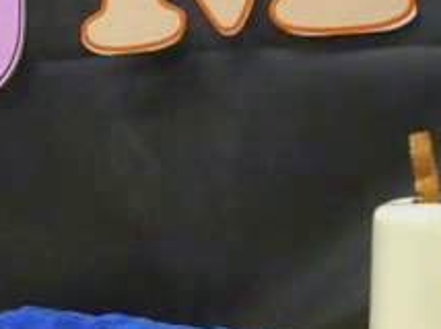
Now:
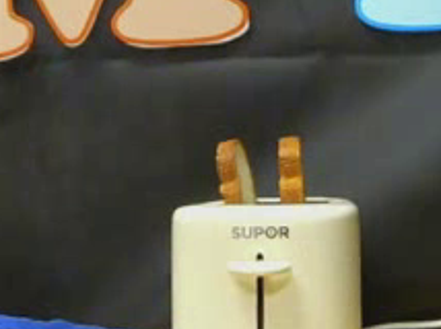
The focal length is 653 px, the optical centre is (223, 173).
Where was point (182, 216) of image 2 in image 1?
[384, 216]
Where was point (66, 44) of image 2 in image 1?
[222, 32]
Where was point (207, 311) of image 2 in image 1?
[412, 321]
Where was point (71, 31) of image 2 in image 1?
[226, 19]
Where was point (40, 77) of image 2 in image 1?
[193, 67]
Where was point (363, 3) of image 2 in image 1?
out of view
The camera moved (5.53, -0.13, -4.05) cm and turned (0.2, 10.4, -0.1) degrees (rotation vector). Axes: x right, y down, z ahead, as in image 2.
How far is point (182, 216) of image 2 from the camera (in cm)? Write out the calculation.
Match in image 1: (384, 216)
Lens distortion: too large to triangulate
Depth by eye ~ 43.6 cm
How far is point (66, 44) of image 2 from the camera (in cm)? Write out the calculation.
Match in image 1: (222, 32)
Lens distortion: too large to triangulate
Depth by eye ~ 73.2 cm
